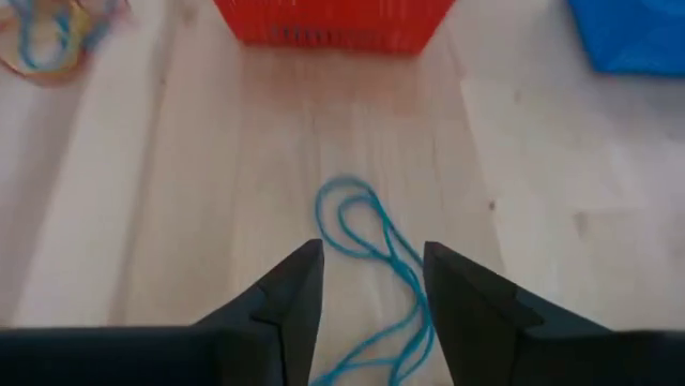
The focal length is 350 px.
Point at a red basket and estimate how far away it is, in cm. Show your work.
Location: (389, 26)
Opposite edges: (229, 26), (437, 26)
Size in the image = 437 − 229 = 208 px
True size ≈ 12.7 cm
Depth = focal length × true size ÷ size in the image = 350 × 12.7 ÷ 208 = 21.4 cm
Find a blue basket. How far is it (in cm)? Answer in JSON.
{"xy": [632, 28], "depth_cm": 20.5}
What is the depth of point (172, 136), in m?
0.199
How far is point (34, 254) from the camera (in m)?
0.168
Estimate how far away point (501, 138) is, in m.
0.212
